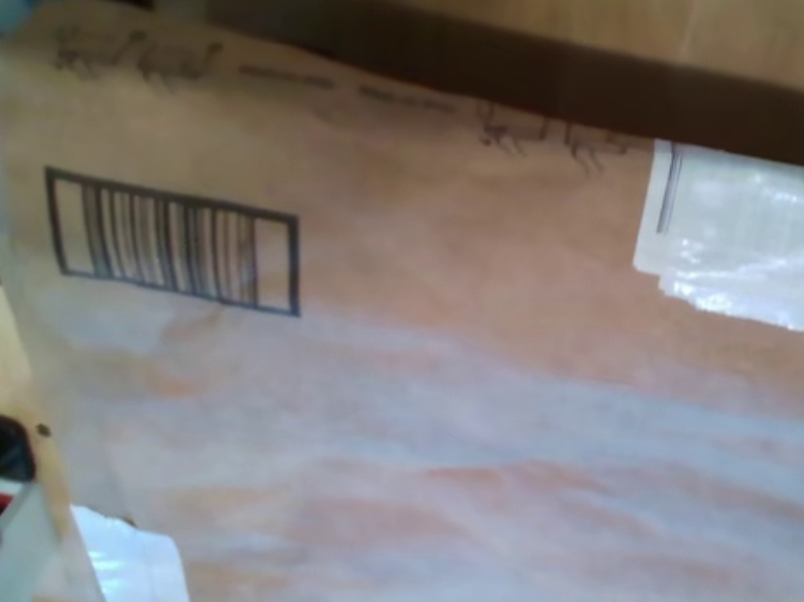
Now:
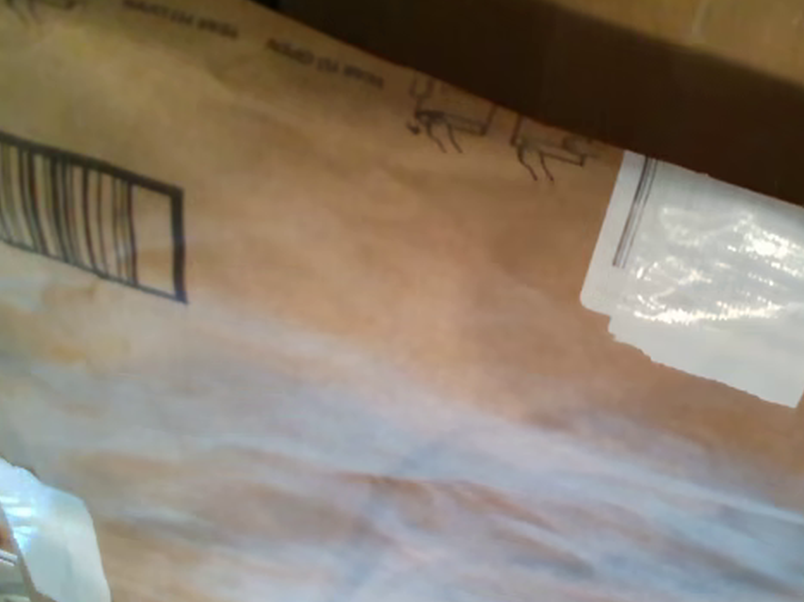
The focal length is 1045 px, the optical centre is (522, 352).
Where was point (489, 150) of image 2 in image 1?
[548, 151]
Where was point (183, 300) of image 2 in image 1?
[296, 314]
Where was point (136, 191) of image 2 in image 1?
[258, 223]
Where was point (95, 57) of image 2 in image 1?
[221, 115]
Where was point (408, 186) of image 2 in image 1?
[485, 188]
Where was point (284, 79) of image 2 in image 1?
[377, 115]
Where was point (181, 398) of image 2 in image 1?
[281, 414]
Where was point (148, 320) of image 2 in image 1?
[261, 340]
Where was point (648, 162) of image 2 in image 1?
[675, 145]
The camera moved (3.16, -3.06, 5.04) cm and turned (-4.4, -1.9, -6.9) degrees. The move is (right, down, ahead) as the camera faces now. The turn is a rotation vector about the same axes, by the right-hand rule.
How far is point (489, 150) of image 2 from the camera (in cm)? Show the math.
Same point in image 1: (548, 151)
Lens distortion: small
With the camera's turn undone = (548, 151) rotated by (4.4, 1.9, 6.9) degrees = (613, 73)
Parallax in x = 613 − 489 = 124 px
Pixels from centre = 613 − 522 = 91 px
Depth = (focal length × move right − pixels from centre × move ahead) ÷ parallax = (1045 × 3.16 − 91 × 5.04) ÷ 124 = (3302.2 − 458.64) ÷ 124 = 2843.56 ÷ 124 = 22.9 cm
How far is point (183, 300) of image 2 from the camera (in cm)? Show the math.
Same point in image 1: (296, 314)
Lens distortion: small
With the camera's turn undone = (296, 314) rotated by (4.4, 1.9, 6.9) degrees = (342, 209)
Parallax in x = 342 − 183 = 159 px
Pixels from centre = 342 − 522 = -180 px
Depth = (focal length × move right − pixels from centre × move ahead) ÷ parallax = (1045 × 3.16 − (-180) × 5.04) ÷ 159 = (3302.2 − (-907.2)) ÷ 159 = 4209.4 ÷ 159 = 26.5 cm
